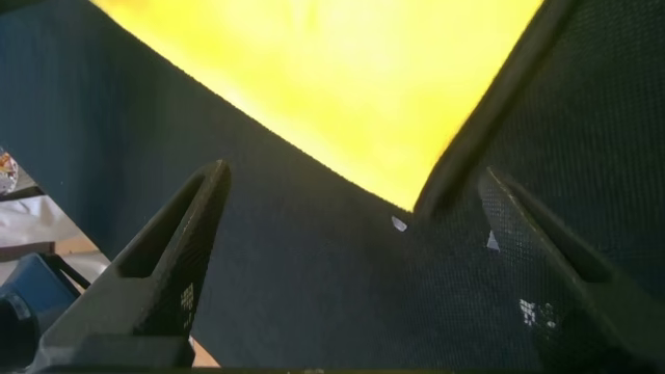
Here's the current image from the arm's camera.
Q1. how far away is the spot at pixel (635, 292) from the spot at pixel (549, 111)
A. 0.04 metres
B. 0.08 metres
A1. B

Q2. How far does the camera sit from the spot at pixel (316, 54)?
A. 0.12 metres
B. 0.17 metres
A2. B

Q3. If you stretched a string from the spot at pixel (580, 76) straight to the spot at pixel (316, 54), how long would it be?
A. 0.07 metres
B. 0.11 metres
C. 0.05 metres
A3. B

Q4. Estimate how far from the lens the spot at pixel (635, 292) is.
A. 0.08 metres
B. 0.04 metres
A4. A

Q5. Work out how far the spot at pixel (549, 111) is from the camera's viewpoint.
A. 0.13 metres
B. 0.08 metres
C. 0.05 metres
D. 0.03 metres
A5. A

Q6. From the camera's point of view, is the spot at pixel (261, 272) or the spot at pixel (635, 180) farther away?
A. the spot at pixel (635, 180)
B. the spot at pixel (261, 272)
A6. B

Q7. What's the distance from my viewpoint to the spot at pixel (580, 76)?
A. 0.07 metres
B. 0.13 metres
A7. B

